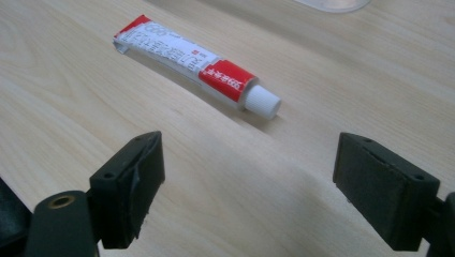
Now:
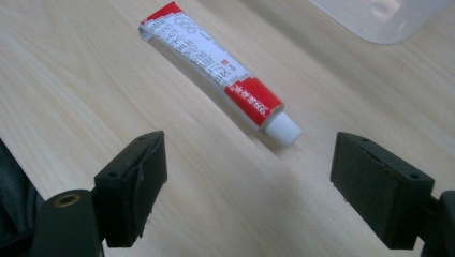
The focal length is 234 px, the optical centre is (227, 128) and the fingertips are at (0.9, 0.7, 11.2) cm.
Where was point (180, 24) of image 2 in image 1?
[151, 30]
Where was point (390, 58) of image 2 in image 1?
[355, 23]
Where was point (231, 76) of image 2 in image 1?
[202, 62]
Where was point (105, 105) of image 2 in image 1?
[89, 116]
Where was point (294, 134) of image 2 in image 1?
[273, 102]
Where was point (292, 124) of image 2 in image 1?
[268, 93]
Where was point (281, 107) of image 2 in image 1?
[255, 80]
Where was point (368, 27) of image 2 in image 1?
[328, 0]
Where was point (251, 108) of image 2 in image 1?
[226, 86]
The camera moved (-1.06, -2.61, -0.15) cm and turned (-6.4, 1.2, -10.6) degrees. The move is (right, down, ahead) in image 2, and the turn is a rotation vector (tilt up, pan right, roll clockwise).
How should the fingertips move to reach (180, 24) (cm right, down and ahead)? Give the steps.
Match in image 1: (151, 30)
Lens distortion: small
Corrected for the turn = (151, 30) rotated by (6.4, -1.2, 10.6) degrees = (164, -17)
Parallax in y = -17 − 24 = -41 px
Pixels from centre = -17 − 128 = -145 px
Depth = (focal length × move down − pixels from centre × move ahead) / parallax = (234 × (-2.61) − (-145) × (-0.15)) / (-41) = (-610.74 − 21.75) / (-41) = -632.49 / (-41) = 15.4 cm
Right of the camera = (x − centre x) × depth / focal length = (180 − 227) × 15.4 / 234 = -3.1 cm
Down from the camera = (y − centre y) × depth / focal length = (24 − 128) × 15.4 / 234 = -6.8 cm
Offset = (right, down, depth) − fingertips = (-3.1, -6.8, 15.4) − (0.9, 0.7, 11.2) = (-4.0, -7.5, 4.2) cm
Would closing now pinch that exact spot? no
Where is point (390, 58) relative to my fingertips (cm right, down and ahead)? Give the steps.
Match in image 1: (355, 23)
Lens distortion: small
Corrected for the turn = (355, 23) rotated by (6.4, -1.2, 10.6) degrees = (375, 18)
Parallax in y = 18 − 58 = -40 px
Pixels from centre = 18 − 128 = -110 px
Depth = (focal length × move down − pixels from centre × move ahead) / parallax = (234 × (-2.61) − (-110) × (-0.15)) / (-40) = (-610.74 − 16.5) / (-40) = -627.24 / (-40) = 15.7 cm
Right of the camera ≈ 11.1 cm
Down from the camera ≈ -4.8 cm
Offset = (right, down, depth) − fingertips = (11.1, -4.8, 15.7) − (0.9, 0.7, 11.2) = (10.2, -5.5, 4.5) cm
Would closing now pinch that exact spot? no
